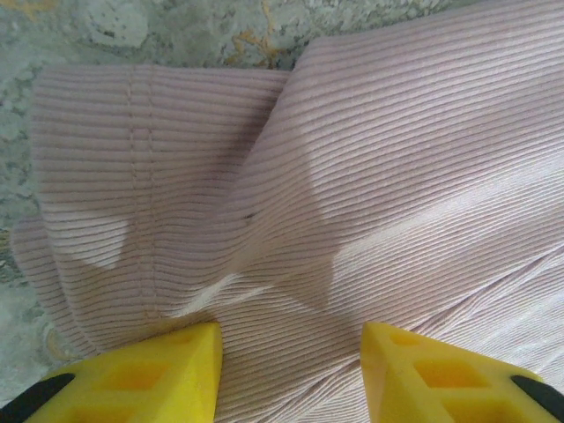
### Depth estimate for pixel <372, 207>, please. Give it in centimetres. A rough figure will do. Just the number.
8

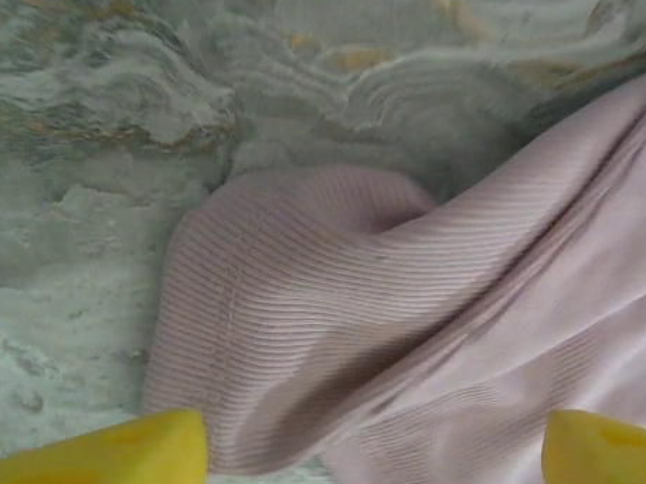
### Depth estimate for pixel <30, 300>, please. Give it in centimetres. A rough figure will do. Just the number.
12

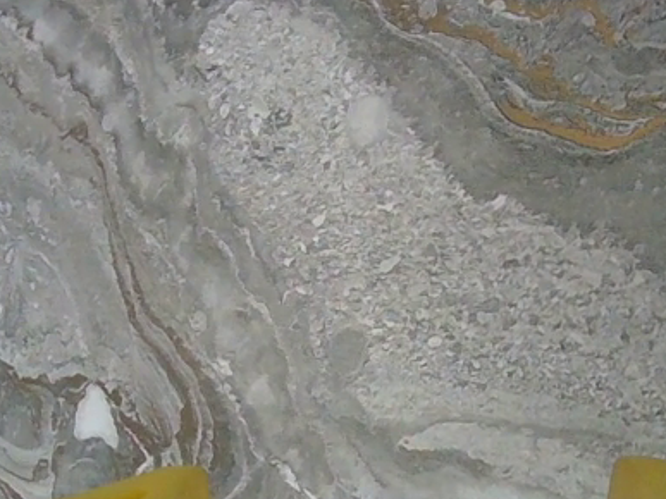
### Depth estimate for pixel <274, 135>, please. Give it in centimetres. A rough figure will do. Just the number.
17

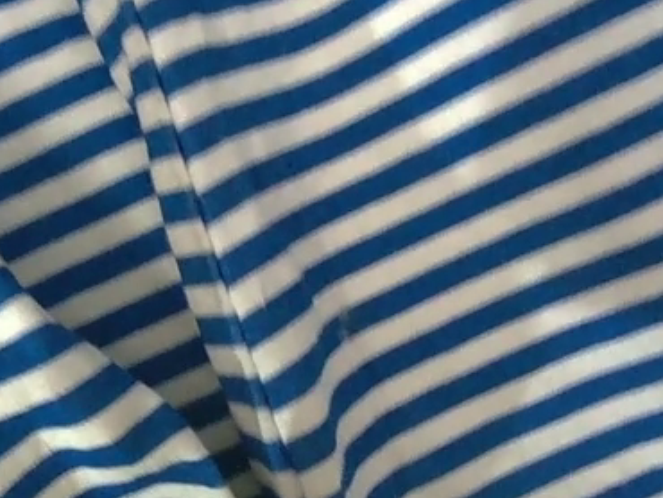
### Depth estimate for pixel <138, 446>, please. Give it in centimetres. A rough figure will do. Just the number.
10

